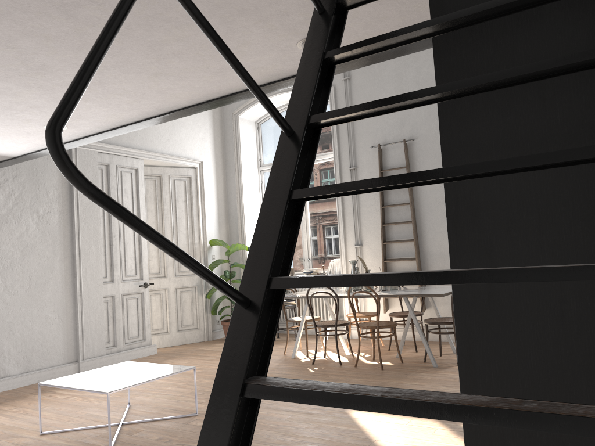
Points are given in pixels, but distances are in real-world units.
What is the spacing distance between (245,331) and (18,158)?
5.14 m

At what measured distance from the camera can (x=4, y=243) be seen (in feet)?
18.8

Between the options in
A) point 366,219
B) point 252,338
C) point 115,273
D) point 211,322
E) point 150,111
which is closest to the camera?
point 252,338

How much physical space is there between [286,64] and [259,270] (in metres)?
2.36

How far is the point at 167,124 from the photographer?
796 centimetres

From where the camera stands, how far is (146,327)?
730cm

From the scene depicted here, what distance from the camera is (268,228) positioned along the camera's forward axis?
1.27 metres

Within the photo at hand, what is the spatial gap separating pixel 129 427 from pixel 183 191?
4.80 meters

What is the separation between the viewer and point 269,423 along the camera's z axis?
390 cm

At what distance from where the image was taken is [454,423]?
3.64 m

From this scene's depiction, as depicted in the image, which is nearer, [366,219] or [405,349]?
[405,349]

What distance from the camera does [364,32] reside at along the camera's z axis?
9.44 ft

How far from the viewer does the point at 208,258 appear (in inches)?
334

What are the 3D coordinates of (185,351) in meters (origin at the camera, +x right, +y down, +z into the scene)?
(-1.63, 1.79, 7.45)

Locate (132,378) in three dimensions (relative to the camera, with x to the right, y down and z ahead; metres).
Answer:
(-1.26, 1.16, 3.94)

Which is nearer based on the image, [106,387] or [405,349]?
[106,387]

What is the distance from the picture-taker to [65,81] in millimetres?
3329

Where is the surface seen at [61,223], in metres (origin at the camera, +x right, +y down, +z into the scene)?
(-2.90, -0.04, 6.32)

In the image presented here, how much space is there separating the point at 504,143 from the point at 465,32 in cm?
39

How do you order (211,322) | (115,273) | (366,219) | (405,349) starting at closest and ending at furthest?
1. (405,349)
2. (115,273)
3. (366,219)
4. (211,322)

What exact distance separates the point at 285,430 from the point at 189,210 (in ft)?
17.0

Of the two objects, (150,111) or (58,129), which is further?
(150,111)

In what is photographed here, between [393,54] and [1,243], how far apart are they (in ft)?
15.7
